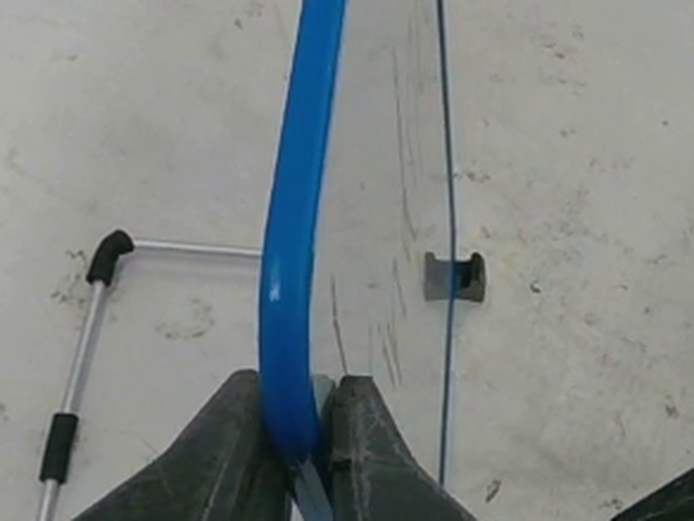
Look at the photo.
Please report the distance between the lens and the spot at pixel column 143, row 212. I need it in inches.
18.2 inches.
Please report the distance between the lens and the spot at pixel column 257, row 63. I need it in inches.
20.4 inches.
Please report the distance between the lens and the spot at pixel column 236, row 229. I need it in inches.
18.3 inches.
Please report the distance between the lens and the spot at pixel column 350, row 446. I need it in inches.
4.3 inches.
